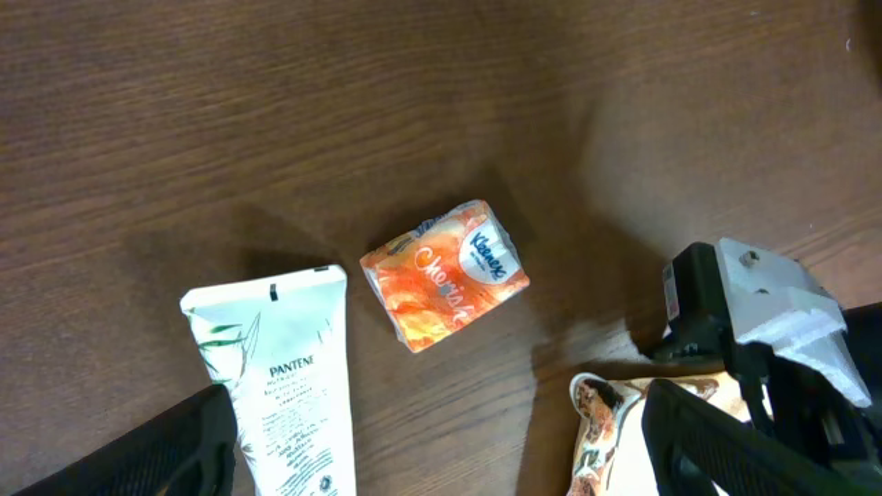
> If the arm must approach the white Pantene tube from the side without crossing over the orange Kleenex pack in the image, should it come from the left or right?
left
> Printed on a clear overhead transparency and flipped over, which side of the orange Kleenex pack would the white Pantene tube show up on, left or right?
right
